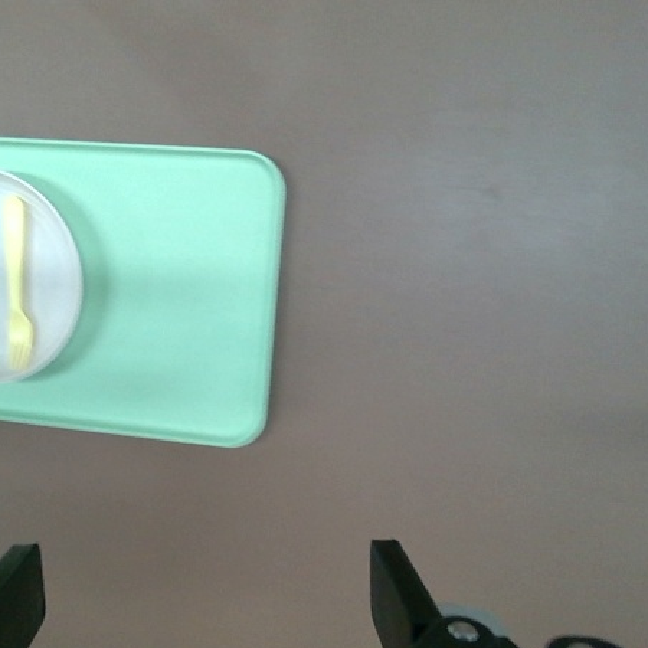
Which vertical line of a 3x3 composition grid lies closer to the tray near (x=174, y=226): right or left?
=> left
Suppose a robot drags the tray near (x=174, y=226) a little to the right. Relative to the image, is that toward the centre or away from the centre?
=> toward the centre
